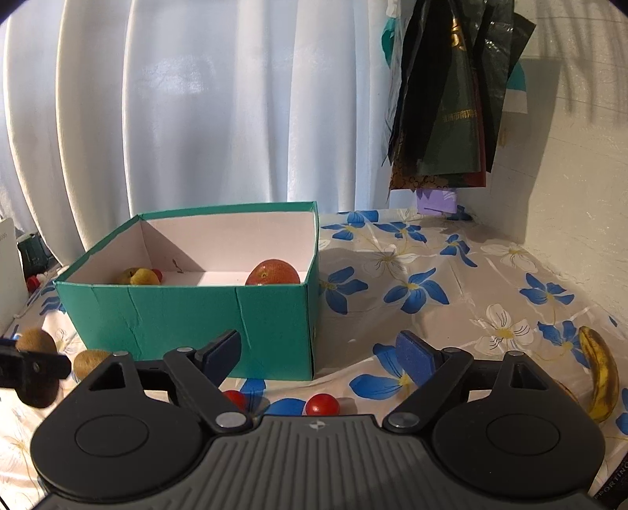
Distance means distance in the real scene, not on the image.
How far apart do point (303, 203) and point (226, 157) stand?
0.262 metres

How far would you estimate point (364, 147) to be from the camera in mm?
578

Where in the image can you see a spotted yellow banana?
(598, 372)

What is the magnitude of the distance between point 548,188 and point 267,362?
520mm

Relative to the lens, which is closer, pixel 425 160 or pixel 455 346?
pixel 455 346

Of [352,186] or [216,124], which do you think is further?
[352,186]

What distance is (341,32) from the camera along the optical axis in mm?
436

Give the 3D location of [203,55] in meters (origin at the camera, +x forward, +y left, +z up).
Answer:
(0.415, 0.212, 0.391)

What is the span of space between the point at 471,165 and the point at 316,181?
338 millimetres

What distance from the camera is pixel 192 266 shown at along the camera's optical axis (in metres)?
0.434

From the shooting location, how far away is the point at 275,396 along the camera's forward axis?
0.242 meters

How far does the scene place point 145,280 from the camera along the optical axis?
0.324 m

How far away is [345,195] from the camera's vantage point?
62.7 centimetres

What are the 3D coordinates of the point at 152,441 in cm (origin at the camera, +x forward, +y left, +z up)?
(4.3, 3.3, -3.5)

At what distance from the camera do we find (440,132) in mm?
357

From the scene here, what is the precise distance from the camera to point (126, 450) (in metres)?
0.039

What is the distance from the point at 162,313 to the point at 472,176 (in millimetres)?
421

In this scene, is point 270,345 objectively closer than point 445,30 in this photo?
Yes
